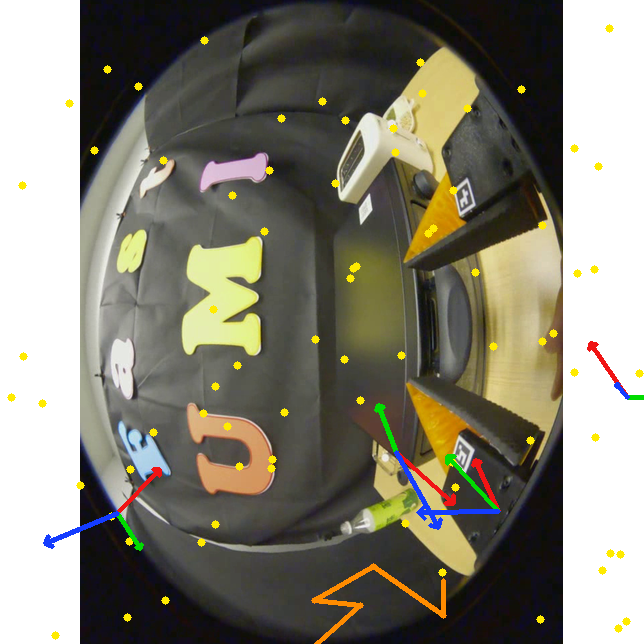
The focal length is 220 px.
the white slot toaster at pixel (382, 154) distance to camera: 27.0 cm
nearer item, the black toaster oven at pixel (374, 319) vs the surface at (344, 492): the black toaster oven at pixel (374, 319)
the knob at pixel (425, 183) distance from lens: 17.4 cm
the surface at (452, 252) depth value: 9.5 cm
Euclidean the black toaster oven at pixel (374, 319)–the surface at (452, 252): 14.8 cm
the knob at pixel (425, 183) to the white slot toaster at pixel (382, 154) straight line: 16.0 cm
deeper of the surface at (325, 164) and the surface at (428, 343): the surface at (325, 164)
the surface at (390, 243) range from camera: 20.1 cm
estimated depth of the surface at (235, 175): 58.9 cm
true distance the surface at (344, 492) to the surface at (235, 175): 113.1 cm
